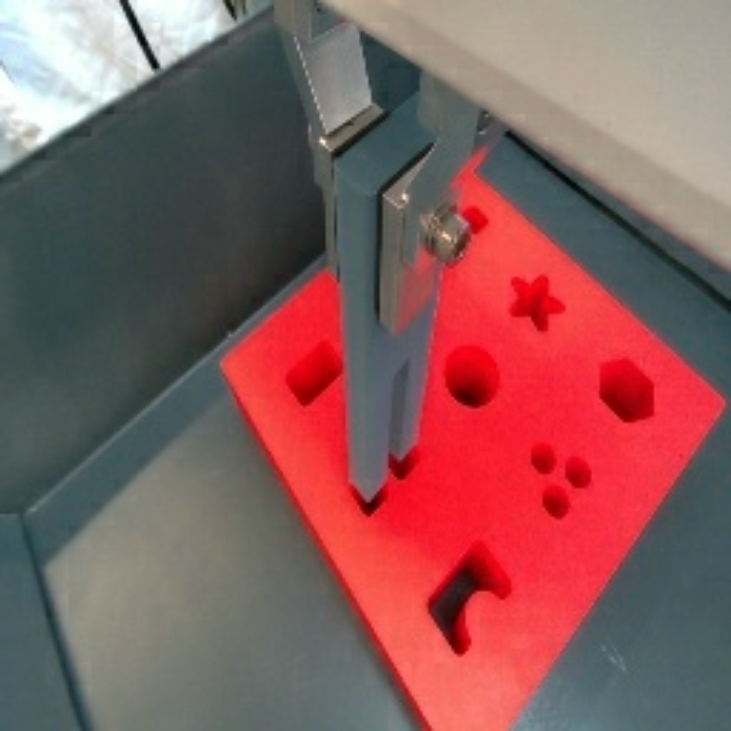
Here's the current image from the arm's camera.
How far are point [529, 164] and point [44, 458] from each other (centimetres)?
Around 45.5 cm.
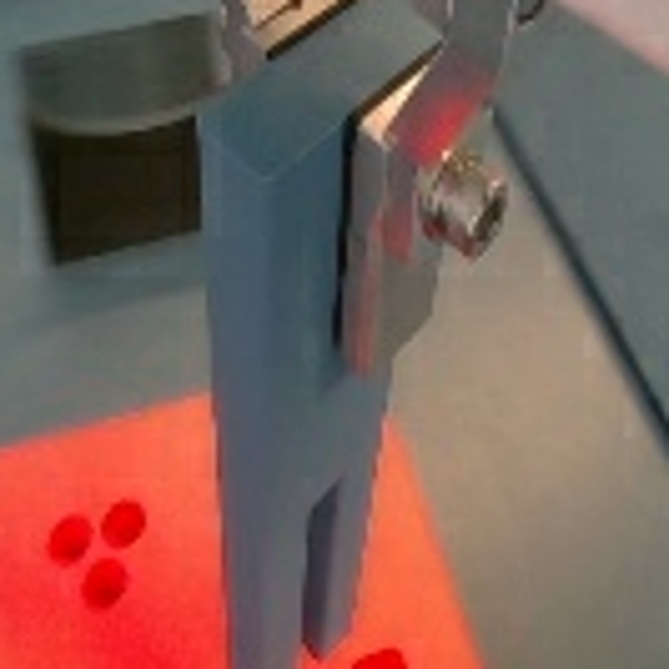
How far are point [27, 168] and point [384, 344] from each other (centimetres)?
Around 37.6 cm.
